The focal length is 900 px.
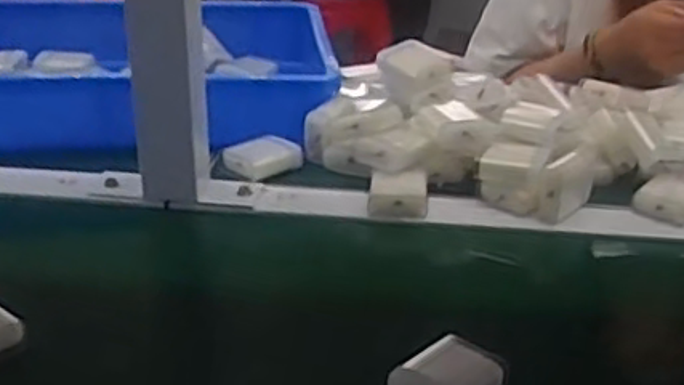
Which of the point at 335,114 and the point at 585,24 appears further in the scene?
the point at 585,24

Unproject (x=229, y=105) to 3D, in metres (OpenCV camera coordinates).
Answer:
(-0.087, -0.068, 0.720)

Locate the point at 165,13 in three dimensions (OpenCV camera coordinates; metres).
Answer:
(-0.112, -0.114, 0.599)

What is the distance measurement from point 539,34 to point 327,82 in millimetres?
369

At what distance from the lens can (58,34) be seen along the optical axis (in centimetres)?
90.1

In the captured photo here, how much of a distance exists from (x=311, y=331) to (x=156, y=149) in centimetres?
20.5

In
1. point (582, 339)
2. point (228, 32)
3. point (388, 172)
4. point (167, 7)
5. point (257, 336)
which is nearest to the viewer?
point (167, 7)

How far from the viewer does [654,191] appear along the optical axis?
67.5 cm

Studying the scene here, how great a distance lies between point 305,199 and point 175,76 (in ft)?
0.414

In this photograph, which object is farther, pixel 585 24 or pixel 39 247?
pixel 585 24

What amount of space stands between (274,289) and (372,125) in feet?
0.506

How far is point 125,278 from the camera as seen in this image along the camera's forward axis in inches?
26.71

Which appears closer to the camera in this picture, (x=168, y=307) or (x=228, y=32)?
(x=168, y=307)

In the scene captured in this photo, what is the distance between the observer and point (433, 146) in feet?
2.219

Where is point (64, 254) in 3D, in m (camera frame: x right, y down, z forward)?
(-0.195, 0.044, 0.653)

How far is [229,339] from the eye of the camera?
72.0 cm

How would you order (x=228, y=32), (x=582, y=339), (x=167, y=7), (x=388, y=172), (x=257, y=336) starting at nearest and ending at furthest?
(x=167, y=7) < (x=388, y=172) < (x=257, y=336) < (x=228, y=32) < (x=582, y=339)

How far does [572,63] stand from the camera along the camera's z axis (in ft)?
3.181

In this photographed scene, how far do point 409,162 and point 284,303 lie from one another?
0.526ft

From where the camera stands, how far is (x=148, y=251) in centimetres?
67.9

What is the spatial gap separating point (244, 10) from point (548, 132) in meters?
0.361

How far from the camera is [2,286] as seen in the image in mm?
636

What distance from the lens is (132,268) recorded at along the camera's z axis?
0.678 metres
